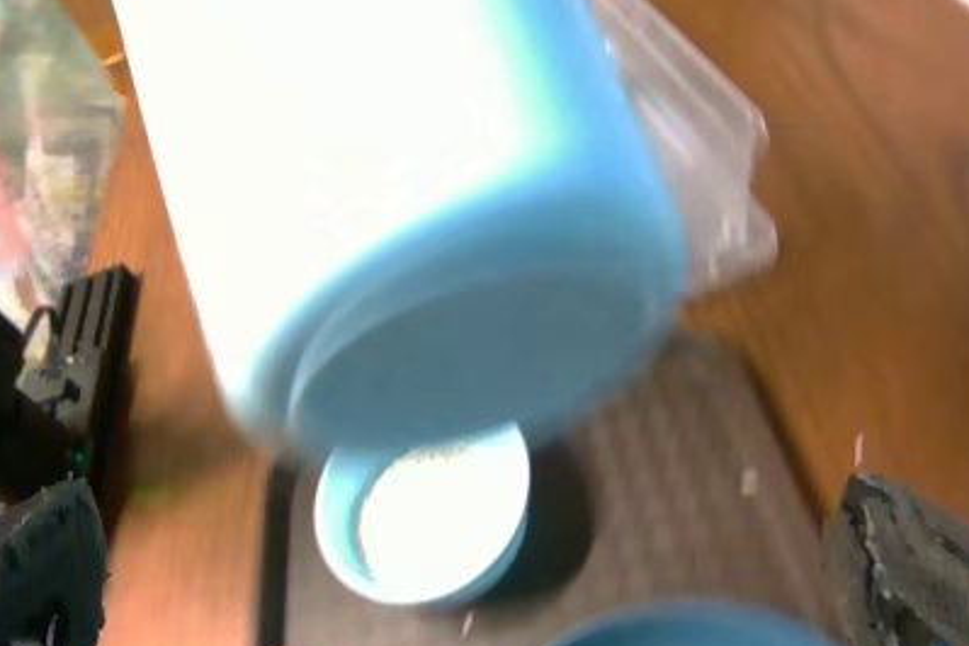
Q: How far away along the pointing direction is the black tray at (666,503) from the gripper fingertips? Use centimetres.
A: Approximately 26.1 centimetres.
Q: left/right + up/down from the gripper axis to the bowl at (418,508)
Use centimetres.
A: The in-plane displacement from the gripper axis to the bowl at (418,508) amounts to 2.1 centimetres to the left and 24.9 centimetres down.
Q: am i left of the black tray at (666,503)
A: yes
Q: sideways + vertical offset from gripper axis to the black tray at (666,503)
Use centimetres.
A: It's 11.4 centimetres to the right and 22.6 centimetres down.
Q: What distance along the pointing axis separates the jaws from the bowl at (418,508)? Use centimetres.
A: Looks like 28.2 centimetres.
